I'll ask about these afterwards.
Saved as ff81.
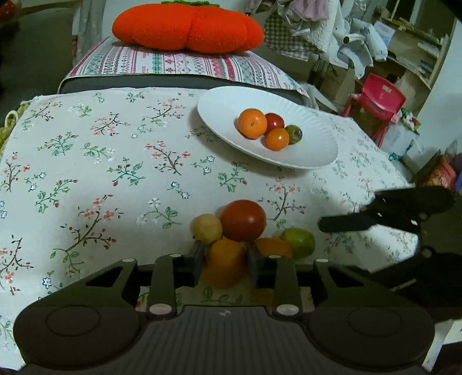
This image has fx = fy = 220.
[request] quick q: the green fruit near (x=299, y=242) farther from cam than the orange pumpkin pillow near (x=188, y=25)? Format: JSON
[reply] {"answer": false}
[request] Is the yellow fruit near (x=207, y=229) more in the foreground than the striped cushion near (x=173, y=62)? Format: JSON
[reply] {"answer": true}
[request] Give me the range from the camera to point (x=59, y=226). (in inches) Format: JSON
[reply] {"answer_in": 5.9}
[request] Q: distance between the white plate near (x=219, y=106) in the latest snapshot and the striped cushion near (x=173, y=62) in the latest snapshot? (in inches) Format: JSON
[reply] {"answer_in": 6.4}
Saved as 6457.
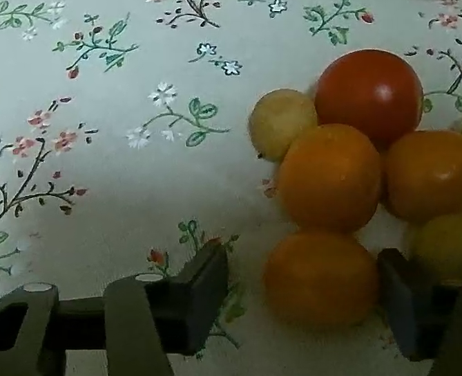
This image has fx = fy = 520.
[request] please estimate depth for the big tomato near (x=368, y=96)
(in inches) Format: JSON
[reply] {"answer_in": 6.6}
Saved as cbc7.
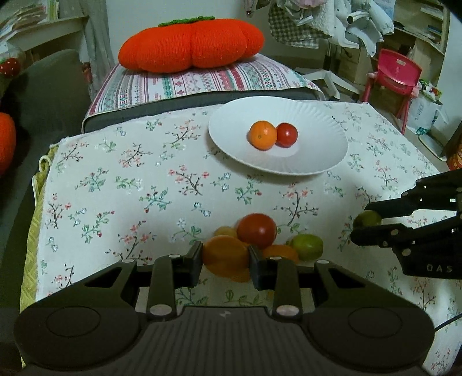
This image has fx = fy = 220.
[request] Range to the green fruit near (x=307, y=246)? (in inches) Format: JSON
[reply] {"answer_in": 7.7}
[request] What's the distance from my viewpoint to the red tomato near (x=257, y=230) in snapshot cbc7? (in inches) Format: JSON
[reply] {"answer_in": 7.9}
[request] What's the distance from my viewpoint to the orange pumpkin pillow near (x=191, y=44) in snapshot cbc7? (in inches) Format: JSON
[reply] {"answer_in": 13.6}
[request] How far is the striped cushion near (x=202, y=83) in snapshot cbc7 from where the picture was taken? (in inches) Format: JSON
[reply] {"answer_in": 15.5}
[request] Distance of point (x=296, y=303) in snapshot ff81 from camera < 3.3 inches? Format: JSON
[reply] {"answer": true}
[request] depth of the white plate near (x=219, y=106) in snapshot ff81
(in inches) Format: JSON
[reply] {"answer_in": 11.7}
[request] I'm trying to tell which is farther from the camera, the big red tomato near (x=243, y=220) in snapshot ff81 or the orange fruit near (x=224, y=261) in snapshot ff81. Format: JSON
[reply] {"answer": "big red tomato"}
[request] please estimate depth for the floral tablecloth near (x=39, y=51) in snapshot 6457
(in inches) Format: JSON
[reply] {"answer_in": 9.2}
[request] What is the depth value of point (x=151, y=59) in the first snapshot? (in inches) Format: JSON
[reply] {"answer_in": 13.0}
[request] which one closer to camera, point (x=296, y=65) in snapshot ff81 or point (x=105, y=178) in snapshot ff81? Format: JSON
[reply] {"answer": "point (x=105, y=178) in snapshot ff81"}
